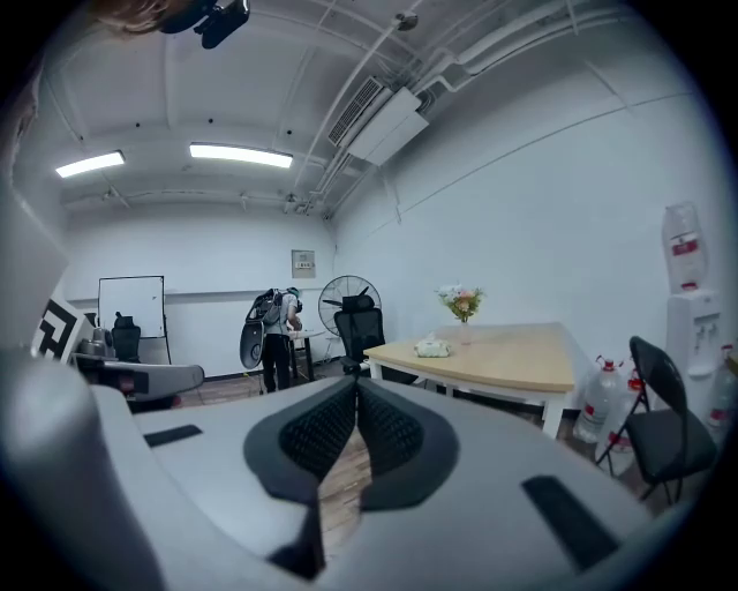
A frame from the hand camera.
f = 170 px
Query: Let me know the depth of the point at (413,170).
Result: About 1.81 metres from the camera.
Query: The point at (391,215) to the point at (361,236), how far?
Result: I'd say 0.72 metres.
Query: Does the camera see the point at (254,241) at a greater distance than the point at (391,215)? (Y/N)
Result: Y.
Query: Identify the one closer to the camera: the point at (360,251) or the point at (382,151).
Result: It looks like the point at (382,151) is nearer.
Query: Less than 1 metre between the lens and the point at (224,291)? (Y/N)
Result: N.
Query: Where along the depth axis is the point at (361,236), counting from the camera?
Result: That's 2.77 metres.
Query: What's the as-the-crow-flies distance from the point at (382,151) to the point at (224,291)?
Result: Just about 3.03 metres.
